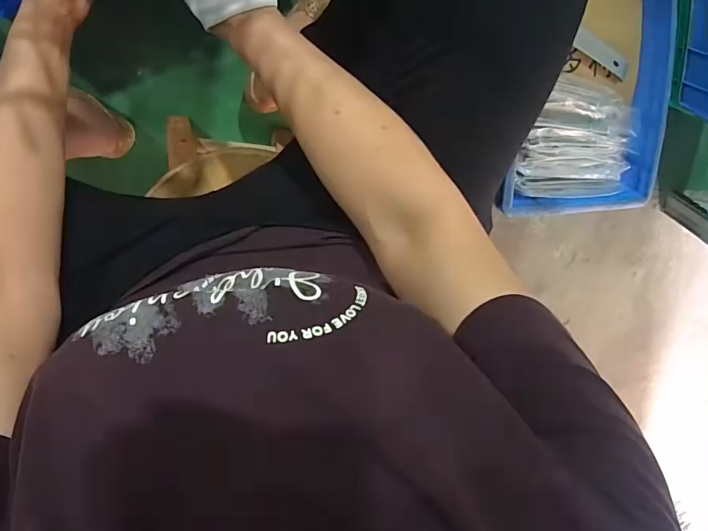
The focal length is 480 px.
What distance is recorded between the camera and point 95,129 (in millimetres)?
532

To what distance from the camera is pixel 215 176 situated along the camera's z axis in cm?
47.6

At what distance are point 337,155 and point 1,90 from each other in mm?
248

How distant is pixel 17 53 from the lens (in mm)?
262

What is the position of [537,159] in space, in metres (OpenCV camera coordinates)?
(0.238, -0.134, 0.573)

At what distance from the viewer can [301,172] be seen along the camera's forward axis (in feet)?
1.33

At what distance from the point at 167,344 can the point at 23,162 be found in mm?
185

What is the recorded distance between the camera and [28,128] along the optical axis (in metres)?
0.27

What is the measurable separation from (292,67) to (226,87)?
0.38 meters

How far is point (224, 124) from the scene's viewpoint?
0.69m

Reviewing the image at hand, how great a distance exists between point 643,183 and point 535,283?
48.3 cm

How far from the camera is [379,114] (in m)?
0.33

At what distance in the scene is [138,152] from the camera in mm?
642

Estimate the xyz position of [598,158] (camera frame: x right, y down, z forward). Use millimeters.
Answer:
(348, -150, 602)

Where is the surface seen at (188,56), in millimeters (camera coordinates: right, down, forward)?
(-224, -307, 620)

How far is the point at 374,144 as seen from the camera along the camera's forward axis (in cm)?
32.7
